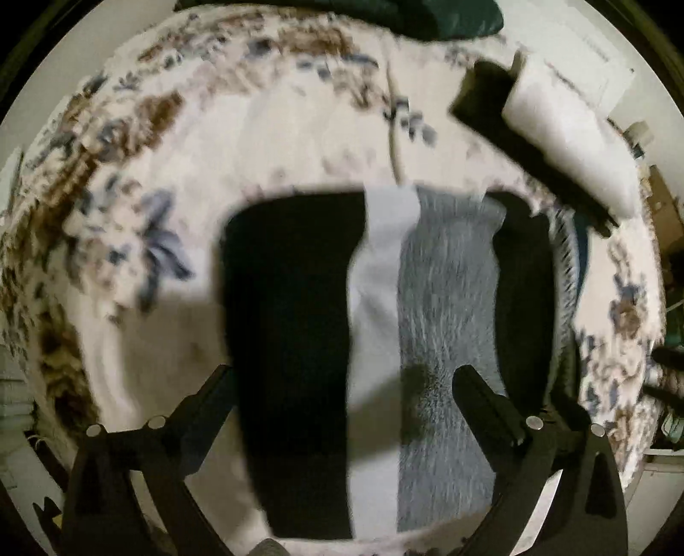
What's the range from the camera to the spot at pixel (346,338)?
Roughly 157 millimetres.

What's the camera depth reading for the spot at pixel (336,295)?
Roughly 161 millimetres.

The spot at pixel (280,69) and the spot at pixel (364,335): which one is nearer to the camera?
The spot at pixel (364,335).

Tell me the distance from the viewpoint to the flowered blanket @ (240,141).
Roughly 201 millimetres.

Which is further into the scene, the spot at pixel (264,109) or the spot at pixel (303,304)?
The spot at pixel (264,109).

If you measured straight from the flowered blanket @ (240,141) to the spot at pixel (346,338) with a ruler, what would you get?
Roughly 199 millimetres.

Q: distance between the spot at pixel (280,69) and the spot at pixel (364,335)?
Roughly 329 millimetres.

